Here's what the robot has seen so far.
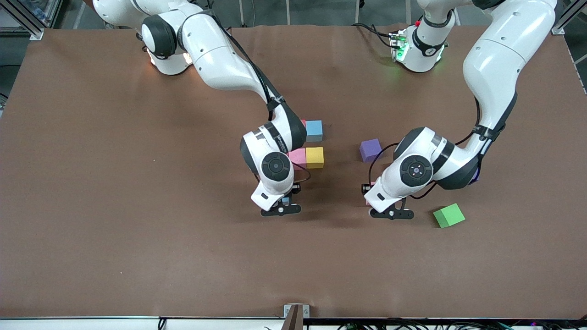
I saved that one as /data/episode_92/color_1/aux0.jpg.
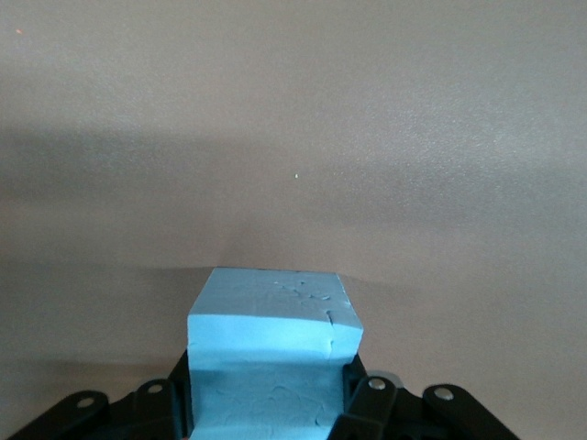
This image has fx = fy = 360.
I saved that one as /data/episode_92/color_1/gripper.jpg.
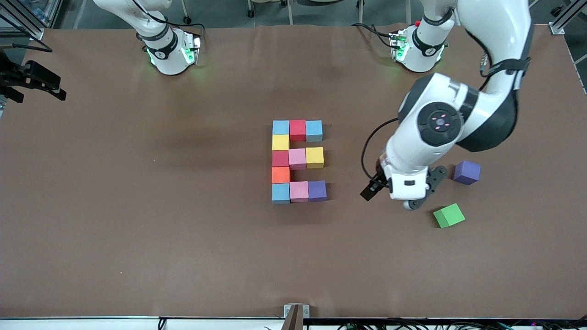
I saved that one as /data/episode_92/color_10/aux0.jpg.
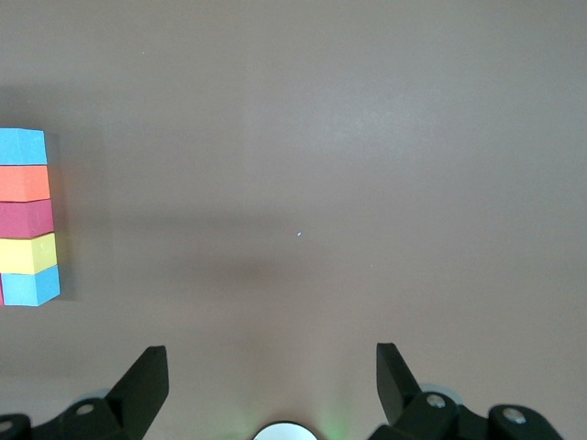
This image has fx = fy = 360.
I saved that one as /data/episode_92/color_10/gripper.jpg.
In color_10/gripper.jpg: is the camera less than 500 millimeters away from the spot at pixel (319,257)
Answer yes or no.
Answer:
no
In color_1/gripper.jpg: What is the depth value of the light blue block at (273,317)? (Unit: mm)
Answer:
The light blue block at (273,317) sits about 120 millimeters away.
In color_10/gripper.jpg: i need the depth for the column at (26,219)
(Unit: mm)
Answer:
599 millimeters, roughly.
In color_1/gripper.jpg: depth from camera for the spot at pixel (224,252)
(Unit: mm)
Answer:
That's 176 millimeters.
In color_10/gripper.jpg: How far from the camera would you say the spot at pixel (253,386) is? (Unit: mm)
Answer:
The spot at pixel (253,386) sits about 710 millimeters away.
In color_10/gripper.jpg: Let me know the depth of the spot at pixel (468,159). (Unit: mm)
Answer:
Depth: 620 millimeters.
